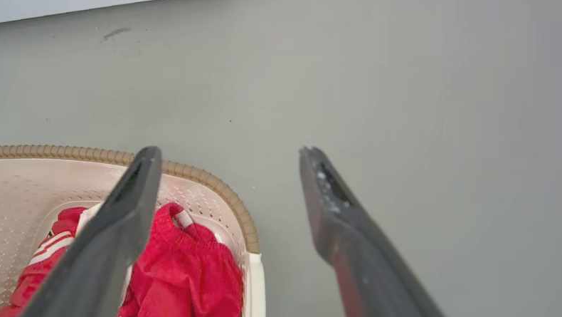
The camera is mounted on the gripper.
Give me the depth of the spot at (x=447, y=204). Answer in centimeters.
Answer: 43.8
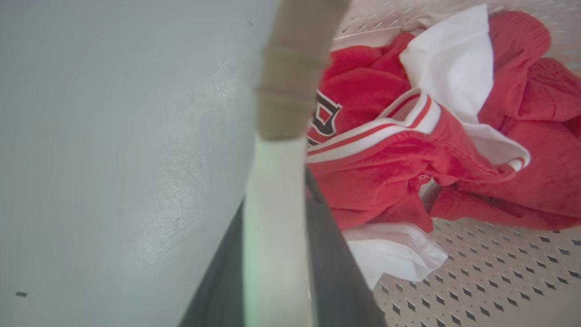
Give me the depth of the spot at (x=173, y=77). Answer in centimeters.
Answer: 18.6
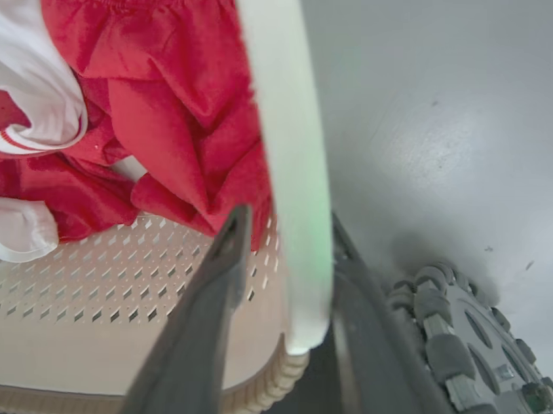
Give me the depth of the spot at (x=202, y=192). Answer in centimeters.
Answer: 21.8
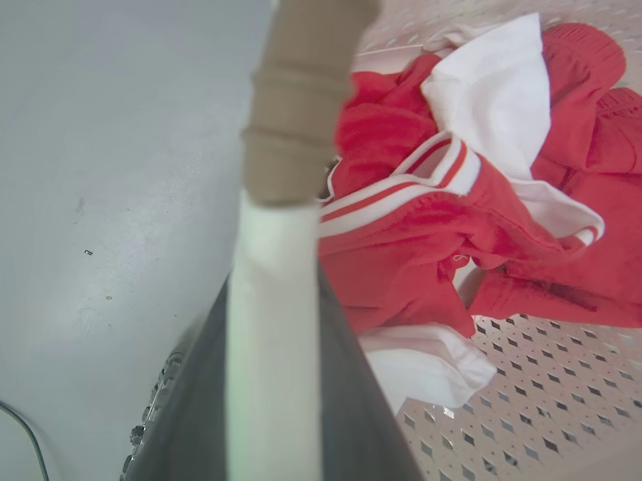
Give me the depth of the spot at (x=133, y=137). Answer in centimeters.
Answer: 39.7
